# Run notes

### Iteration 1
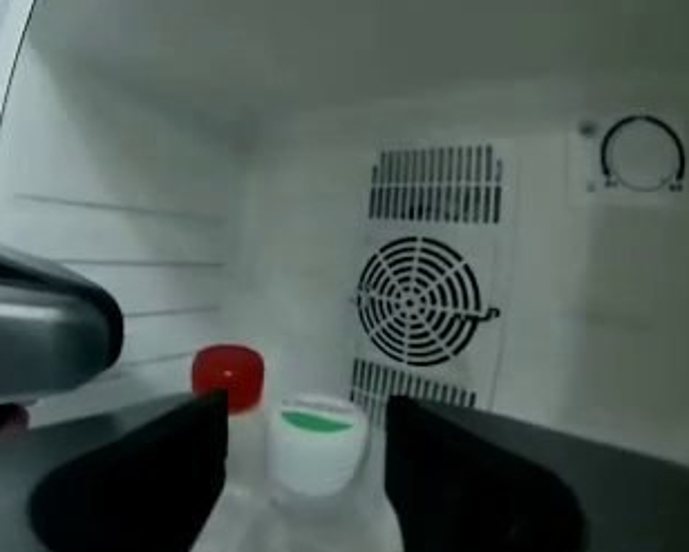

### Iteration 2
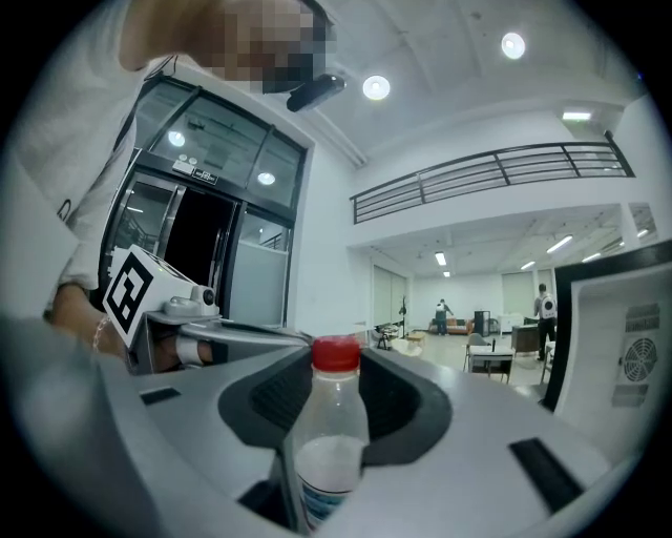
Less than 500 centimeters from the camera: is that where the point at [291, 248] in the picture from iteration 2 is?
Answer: Yes
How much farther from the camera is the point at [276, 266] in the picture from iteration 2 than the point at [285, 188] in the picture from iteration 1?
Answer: 228.5 centimeters
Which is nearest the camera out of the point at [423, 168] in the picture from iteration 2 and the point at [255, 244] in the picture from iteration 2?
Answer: The point at [255, 244] in the picture from iteration 2
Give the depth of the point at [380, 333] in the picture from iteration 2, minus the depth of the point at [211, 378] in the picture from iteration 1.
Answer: 389.3 centimeters
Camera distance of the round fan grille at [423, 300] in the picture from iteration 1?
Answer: 20.7 centimeters
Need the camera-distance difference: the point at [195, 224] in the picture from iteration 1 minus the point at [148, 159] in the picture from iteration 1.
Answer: 4.6 centimeters
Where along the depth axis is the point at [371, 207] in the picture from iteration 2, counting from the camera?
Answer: 338.9 centimeters
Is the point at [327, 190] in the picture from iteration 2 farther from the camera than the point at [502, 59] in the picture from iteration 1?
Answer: Yes
